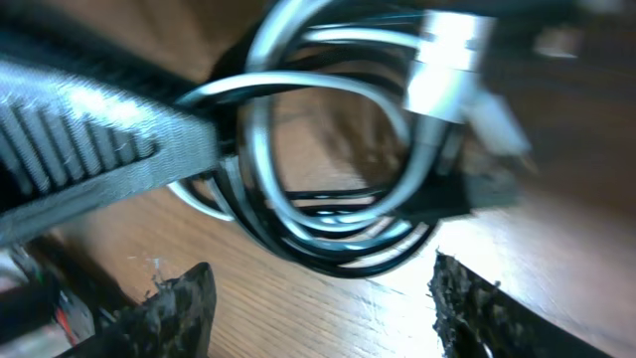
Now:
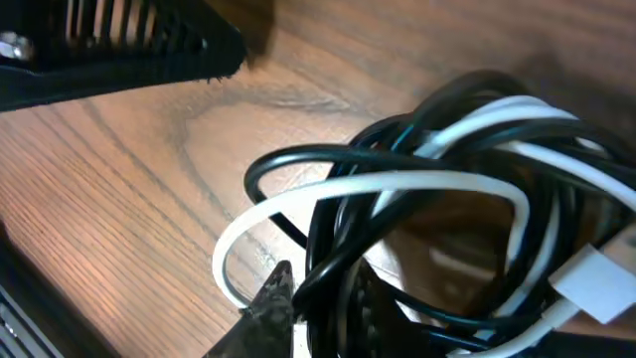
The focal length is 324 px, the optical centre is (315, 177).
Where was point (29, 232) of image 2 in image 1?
[133, 281]
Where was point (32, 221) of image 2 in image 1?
[133, 272]
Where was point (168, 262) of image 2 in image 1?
[222, 268]
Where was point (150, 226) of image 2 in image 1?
[204, 245]
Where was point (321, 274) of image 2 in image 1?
on the gripper
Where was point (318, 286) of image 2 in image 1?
on the gripper
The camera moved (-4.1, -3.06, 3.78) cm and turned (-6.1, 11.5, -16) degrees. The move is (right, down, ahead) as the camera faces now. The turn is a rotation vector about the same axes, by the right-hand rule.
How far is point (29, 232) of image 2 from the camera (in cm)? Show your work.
Match in image 1: (133, 281)
Lens distortion: small
With the camera's turn undone = (133, 281) rotated by (6.1, -11.5, 16) degrees = (20, 187)
Disparity in y = 187 - 232 = -45 px
Pixels from centre = 187 - 177 = 10 px
Depth = (focal length · move down - pixels from centre · move ahead) / disparity = (324 · (-3.06) - 10 · 3.78) / (-45) = (-991.44 - 37.8) / (-45) = -1029.24 / (-45) = 22.9 cm
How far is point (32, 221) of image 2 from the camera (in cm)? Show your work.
Match in image 1: (133, 272)
Lens distortion: small
With the camera's turn undone = (133, 272) rotated by (6.1, -11.5, 16) degrees = (22, 177)
Disparity in y = 177 - 221 = -44 px
Pixels from centre = 177 - 177 = 0 px
Depth = (focal length · move down - pixels from centre · move ahead) / disparity = (324 · (-3.06) - 0 · 3.78) / (-44) = (-991.44 - 0) / (-44) = -991.44 / (-44) = 22.5 cm
